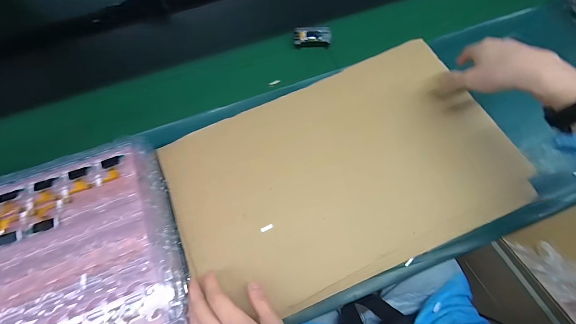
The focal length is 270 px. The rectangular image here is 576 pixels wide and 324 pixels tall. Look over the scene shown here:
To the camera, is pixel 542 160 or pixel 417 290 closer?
pixel 542 160

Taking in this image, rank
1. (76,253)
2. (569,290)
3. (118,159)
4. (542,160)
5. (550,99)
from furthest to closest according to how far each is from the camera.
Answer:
(569,290) > (542,160) > (118,159) > (76,253) > (550,99)

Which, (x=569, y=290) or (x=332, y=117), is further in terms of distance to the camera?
(x=569, y=290)

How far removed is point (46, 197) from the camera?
14.39 inches

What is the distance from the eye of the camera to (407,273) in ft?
1.273

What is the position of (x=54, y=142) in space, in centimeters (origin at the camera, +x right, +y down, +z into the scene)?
(-64.1, -5.4, 74.2)

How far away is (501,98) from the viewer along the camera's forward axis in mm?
474

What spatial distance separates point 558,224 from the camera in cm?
66.3

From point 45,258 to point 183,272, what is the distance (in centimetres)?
16.8

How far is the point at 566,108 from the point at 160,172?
515mm

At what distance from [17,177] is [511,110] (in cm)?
76.8

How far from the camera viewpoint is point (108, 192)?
0.373m

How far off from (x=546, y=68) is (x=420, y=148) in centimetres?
19.5

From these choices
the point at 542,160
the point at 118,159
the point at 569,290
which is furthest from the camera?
the point at 569,290

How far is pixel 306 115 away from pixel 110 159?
1.053 ft

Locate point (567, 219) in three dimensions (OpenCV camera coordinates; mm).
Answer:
(669, 138, 647)

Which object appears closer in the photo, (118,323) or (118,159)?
(118,323)

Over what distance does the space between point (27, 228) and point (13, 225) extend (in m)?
0.018

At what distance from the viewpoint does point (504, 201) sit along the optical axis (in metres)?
0.408

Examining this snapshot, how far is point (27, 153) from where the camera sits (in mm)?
666

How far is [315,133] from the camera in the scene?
0.508 meters

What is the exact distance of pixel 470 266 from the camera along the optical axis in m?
0.638

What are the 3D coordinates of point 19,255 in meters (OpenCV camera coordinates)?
(-0.336, 0.117, 0.337)
